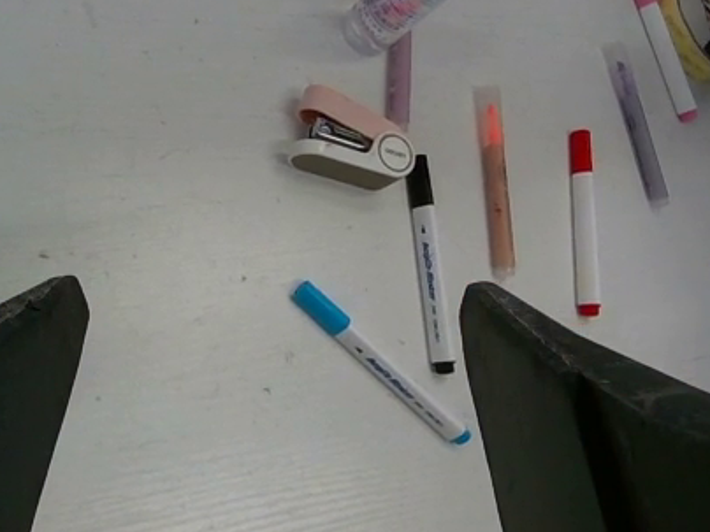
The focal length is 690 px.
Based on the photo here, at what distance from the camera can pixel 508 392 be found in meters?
0.121

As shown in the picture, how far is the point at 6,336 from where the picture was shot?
0.358 ft

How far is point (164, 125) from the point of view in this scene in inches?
13.07

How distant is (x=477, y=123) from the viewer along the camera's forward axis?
1.409ft

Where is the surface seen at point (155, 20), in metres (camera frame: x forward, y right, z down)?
(0.338, -0.102, -0.126)

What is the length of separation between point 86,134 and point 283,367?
147 millimetres

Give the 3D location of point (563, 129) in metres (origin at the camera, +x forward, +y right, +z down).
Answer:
(0.465, 0.138, -0.091)

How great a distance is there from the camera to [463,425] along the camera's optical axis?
37.6 centimetres

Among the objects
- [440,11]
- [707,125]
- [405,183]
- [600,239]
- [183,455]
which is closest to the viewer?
[183,455]

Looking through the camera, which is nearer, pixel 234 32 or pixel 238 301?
pixel 238 301

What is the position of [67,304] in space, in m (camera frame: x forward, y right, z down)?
(0.139, -0.059, 0.008)

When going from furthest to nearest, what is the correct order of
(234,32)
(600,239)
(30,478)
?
(600,239), (234,32), (30,478)

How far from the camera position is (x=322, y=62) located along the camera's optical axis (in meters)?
0.383

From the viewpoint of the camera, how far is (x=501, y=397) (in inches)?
4.89

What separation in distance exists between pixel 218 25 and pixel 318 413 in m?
0.208

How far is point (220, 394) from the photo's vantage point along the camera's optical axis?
1.066 ft

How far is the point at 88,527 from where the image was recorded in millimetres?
289

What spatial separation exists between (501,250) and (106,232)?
22.5 centimetres

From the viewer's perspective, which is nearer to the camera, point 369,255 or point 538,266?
point 369,255

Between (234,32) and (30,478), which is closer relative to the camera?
(30,478)

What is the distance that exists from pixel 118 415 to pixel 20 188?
0.110m

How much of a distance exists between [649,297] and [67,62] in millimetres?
387

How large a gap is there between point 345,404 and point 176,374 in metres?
0.088
